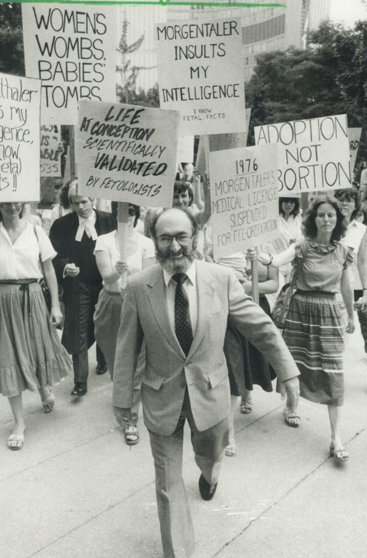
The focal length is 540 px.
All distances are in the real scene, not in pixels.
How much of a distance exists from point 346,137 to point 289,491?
9.27 ft

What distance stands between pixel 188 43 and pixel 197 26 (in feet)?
0.48

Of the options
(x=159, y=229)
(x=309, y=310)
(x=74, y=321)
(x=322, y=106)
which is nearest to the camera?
(x=159, y=229)

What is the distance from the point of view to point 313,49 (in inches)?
841

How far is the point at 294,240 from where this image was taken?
562cm

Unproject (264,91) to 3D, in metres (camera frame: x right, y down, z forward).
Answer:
(3.97, -9.23, 26.33)

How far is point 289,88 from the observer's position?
79.3ft

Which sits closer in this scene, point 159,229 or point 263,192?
point 159,229

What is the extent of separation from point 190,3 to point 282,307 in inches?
86.0

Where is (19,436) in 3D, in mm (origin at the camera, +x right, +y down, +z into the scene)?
(-1219, 1170, 3996)

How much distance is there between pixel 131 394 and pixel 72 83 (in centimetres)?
297

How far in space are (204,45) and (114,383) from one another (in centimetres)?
284

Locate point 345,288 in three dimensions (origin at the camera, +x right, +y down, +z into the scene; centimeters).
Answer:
(124, 7, 408)

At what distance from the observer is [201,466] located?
3016 millimetres

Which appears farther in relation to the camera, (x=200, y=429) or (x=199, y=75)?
(x=199, y=75)

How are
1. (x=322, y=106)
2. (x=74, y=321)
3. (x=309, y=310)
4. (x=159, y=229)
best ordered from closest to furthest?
(x=159, y=229)
(x=309, y=310)
(x=74, y=321)
(x=322, y=106)

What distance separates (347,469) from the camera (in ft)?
12.0

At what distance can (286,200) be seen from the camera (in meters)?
6.01

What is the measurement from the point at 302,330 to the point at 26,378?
2101 millimetres

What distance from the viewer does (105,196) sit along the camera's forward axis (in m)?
3.49

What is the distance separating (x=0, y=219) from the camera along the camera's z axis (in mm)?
4073

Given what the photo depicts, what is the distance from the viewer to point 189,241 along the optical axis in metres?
2.51

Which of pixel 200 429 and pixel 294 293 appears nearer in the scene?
pixel 200 429
